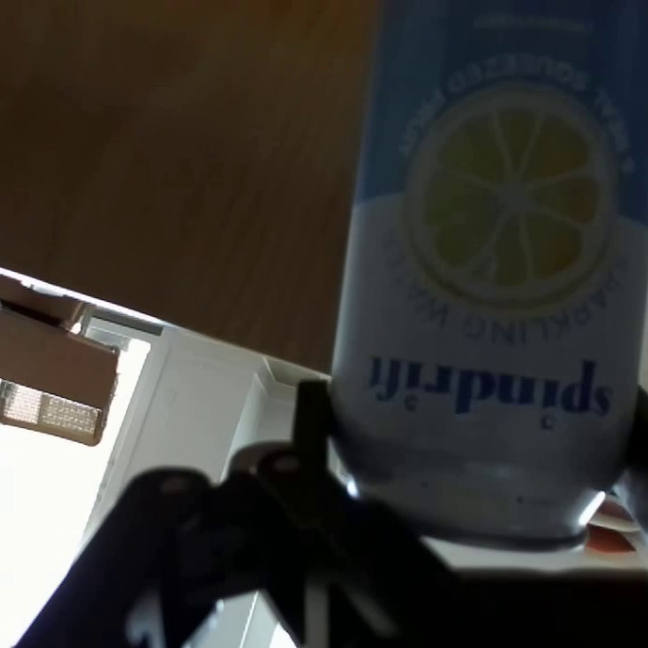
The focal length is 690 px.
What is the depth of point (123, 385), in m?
4.865
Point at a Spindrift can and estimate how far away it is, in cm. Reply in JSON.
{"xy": [486, 370], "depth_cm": 12.3}
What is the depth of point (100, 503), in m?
4.498
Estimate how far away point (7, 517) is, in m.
4.468
